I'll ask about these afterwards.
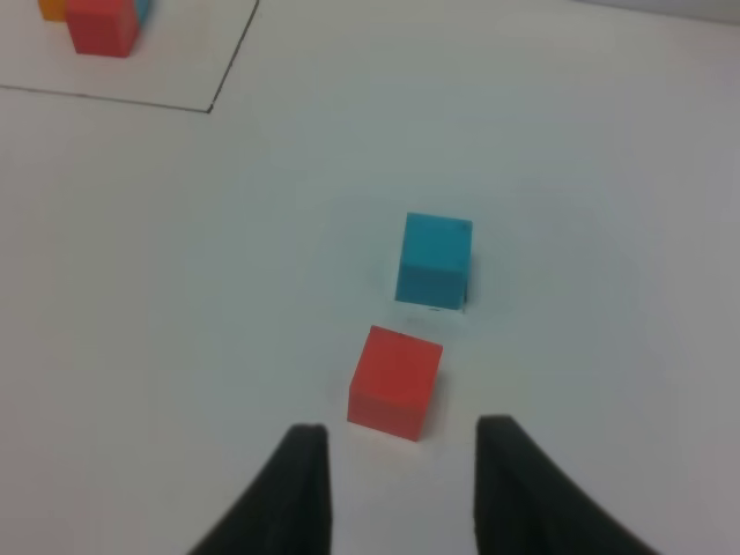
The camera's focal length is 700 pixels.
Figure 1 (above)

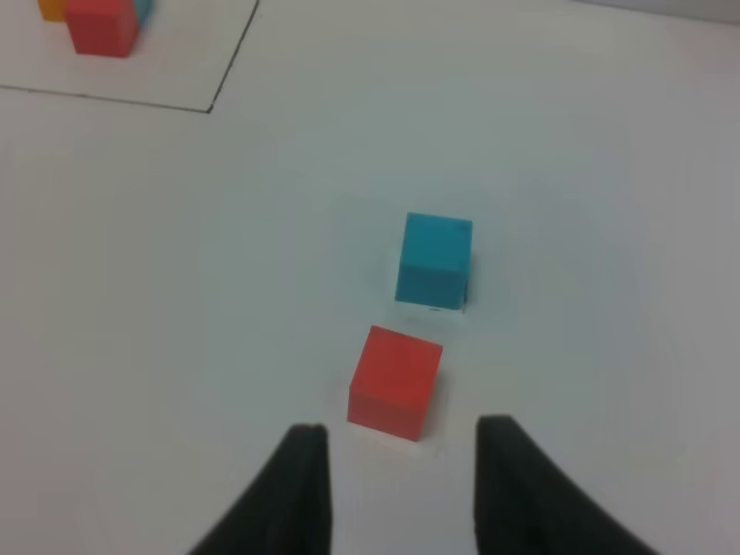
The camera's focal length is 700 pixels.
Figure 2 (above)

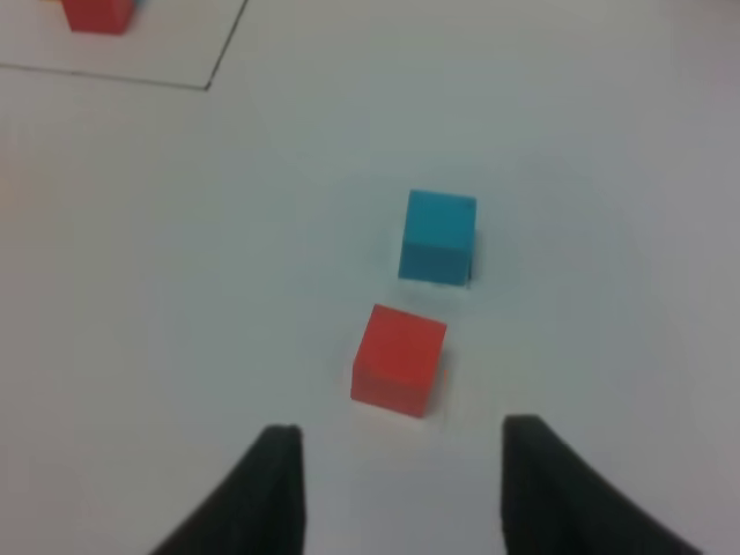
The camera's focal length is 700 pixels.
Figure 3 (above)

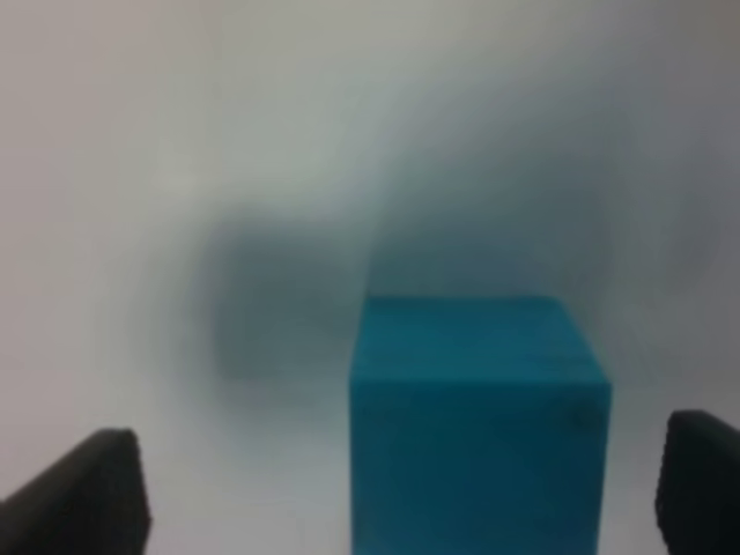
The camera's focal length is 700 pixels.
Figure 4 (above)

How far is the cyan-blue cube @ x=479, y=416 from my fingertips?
0.8 inches
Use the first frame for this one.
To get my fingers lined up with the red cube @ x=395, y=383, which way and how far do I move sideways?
right: 0.6 inches
